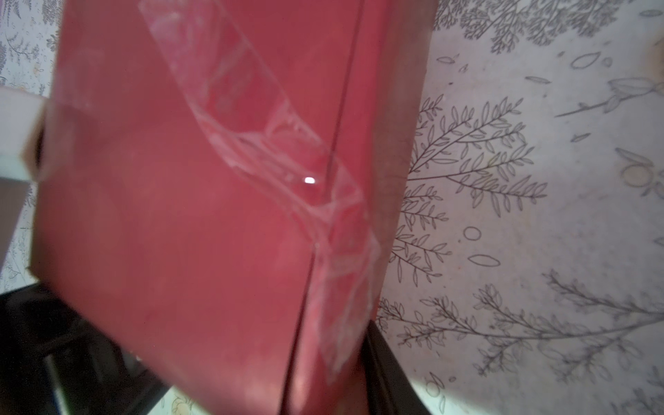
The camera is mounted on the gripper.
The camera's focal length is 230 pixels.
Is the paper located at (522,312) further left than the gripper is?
No.

